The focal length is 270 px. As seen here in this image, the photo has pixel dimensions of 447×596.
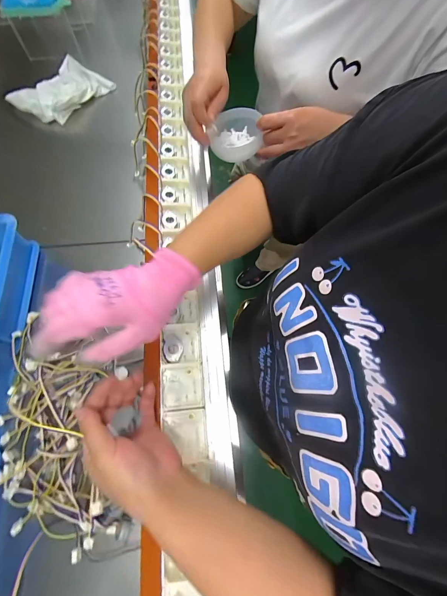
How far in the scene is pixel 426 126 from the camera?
0.168 m

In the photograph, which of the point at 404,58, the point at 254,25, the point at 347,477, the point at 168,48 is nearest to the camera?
the point at 347,477

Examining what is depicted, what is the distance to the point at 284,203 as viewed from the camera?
0.983 feet

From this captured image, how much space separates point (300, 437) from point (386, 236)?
170 millimetres

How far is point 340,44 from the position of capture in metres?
0.388

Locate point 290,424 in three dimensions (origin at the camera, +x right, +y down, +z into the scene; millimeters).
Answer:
(58, 109, 244)

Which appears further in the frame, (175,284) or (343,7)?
(343,7)

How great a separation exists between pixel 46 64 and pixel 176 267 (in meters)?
0.943

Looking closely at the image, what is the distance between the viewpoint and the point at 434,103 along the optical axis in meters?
0.169

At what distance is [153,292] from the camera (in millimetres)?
250

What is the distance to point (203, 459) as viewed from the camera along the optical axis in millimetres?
316

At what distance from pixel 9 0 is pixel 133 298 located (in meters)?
0.953

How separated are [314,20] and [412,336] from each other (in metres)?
0.509

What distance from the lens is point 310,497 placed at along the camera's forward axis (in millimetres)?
222

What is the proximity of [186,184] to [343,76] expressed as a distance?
0.293 m

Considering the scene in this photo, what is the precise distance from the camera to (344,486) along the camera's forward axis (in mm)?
196

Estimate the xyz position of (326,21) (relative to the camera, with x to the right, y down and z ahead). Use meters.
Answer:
(0.158, -0.426, 0.393)

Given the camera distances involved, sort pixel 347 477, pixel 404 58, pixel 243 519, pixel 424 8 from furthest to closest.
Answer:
pixel 404 58 > pixel 424 8 > pixel 243 519 > pixel 347 477

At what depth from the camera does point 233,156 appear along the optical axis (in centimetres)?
44.0

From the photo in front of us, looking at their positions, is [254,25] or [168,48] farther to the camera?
[168,48]

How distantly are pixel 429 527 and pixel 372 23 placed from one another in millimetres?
552

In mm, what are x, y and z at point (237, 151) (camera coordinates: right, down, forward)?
(22, -243, 430)

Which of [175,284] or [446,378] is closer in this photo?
[446,378]
